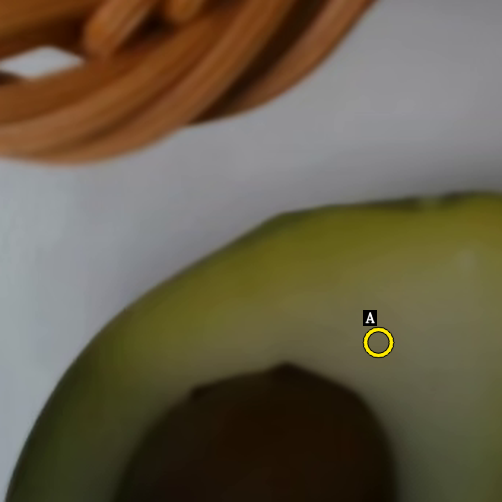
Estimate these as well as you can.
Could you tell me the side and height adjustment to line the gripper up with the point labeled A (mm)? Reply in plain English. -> The move is 11 mm right and 8 mm up.
